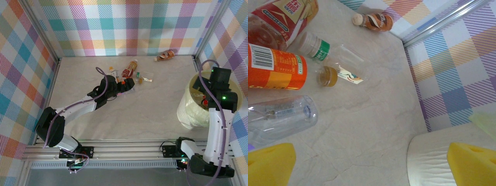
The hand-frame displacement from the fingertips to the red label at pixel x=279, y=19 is 13.2cm left, 7.2cm up and 17.6cm forward.
